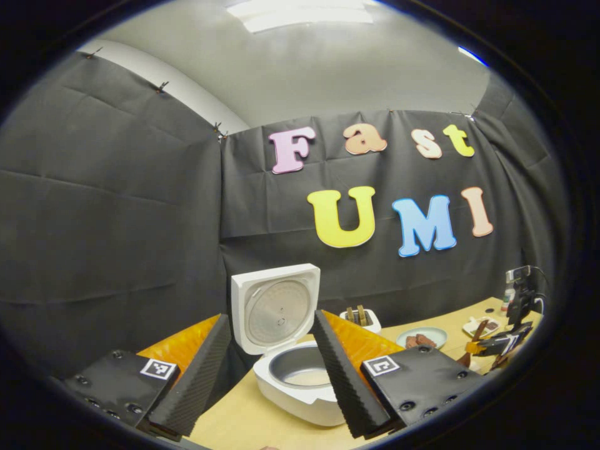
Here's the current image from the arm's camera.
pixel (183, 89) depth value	56.5in.
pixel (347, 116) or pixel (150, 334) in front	Pixel (150, 334).
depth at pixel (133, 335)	16.4in.
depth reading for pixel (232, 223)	42.5in.
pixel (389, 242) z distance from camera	36.5in.
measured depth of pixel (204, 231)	38.8in.
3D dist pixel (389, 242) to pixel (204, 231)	38.1in.
